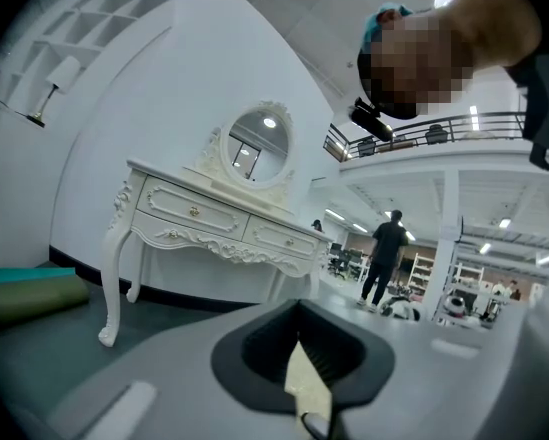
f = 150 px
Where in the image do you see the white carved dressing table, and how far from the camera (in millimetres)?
x=220, y=219, 570 mm
